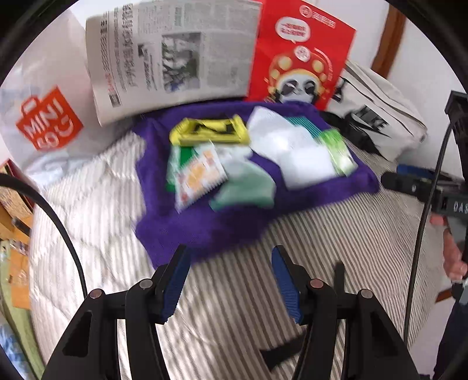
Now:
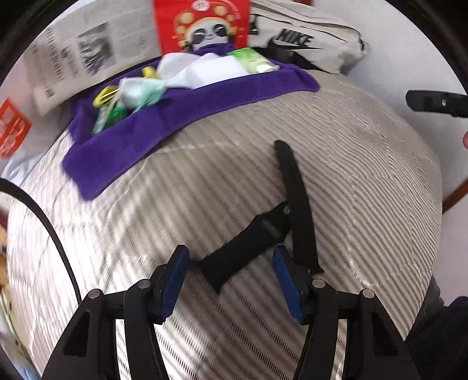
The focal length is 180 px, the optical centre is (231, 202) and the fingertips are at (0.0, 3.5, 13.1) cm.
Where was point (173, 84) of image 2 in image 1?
[260, 151]
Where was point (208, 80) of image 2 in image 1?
[301, 173]
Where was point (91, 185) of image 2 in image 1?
[159, 255]
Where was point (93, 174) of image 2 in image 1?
[164, 245]
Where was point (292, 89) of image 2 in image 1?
[359, 192]
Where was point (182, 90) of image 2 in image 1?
[268, 163]
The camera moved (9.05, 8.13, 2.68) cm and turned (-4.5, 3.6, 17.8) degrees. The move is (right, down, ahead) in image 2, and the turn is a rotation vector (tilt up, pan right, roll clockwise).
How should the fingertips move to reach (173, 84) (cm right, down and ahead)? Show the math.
Match in image 1: (260, 151)
Lens distortion: too large to triangulate
Estimated depth ≈ 22.4 cm
Right of the camera ≈ -9.0 cm
Down from the camera ≈ -18.4 cm
Offset = (right, down, depth) - fingertips = (-9.0, -18.4, 22.4) - (0.0, 3.5, 13.1) = (-9.0, -21.9, 9.3) cm
Between the fingers? no
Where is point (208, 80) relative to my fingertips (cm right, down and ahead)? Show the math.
Match in image 1: (301, 173)
Lens distortion: too large to triangulate
Estimated depth ≈ 19.0 cm
Right of the camera ≈ -2.9 cm
Down from the camera ≈ -15.6 cm
Offset = (right, down, depth) - fingertips = (-2.9, -15.6, 19.0) - (0.0, 3.5, 13.1) = (-2.9, -19.1, 5.9) cm
Between the fingers? no
